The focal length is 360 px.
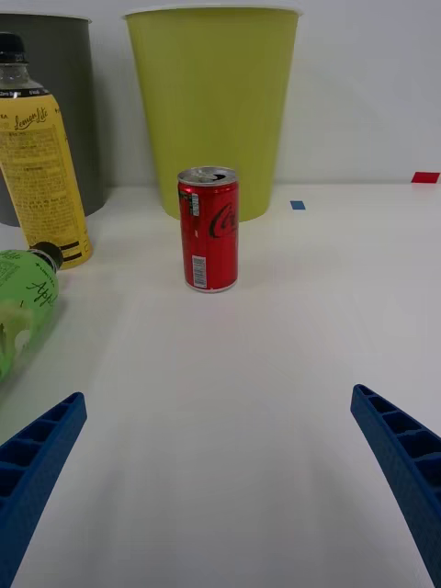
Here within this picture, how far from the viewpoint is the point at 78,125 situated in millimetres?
450

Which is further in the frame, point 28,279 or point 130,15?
point 130,15

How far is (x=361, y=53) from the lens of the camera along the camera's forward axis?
509mm

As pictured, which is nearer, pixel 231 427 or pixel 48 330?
pixel 231 427

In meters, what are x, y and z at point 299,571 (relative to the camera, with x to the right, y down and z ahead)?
(0.036, 0.124, 0.159)

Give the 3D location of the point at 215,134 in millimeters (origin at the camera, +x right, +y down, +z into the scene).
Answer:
(-4, -183, 409)

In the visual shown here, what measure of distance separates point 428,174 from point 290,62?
13.69 inches

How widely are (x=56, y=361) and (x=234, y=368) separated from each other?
0.134m

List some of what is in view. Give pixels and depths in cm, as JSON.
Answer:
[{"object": "yellow bottle", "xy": [41, 165], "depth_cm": 32.6}, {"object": "can", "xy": [209, 228], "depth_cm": 30.1}]

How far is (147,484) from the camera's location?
19.3cm

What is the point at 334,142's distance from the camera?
58.3 centimetres

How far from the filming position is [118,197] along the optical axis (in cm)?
57.9

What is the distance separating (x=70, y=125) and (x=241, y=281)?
29.3 centimetres

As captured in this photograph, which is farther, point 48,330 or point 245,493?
point 48,330

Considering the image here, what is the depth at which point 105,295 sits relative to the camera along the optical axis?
1.129ft

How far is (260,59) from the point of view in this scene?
370 mm

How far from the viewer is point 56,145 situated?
327mm

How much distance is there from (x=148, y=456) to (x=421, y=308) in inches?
10.37
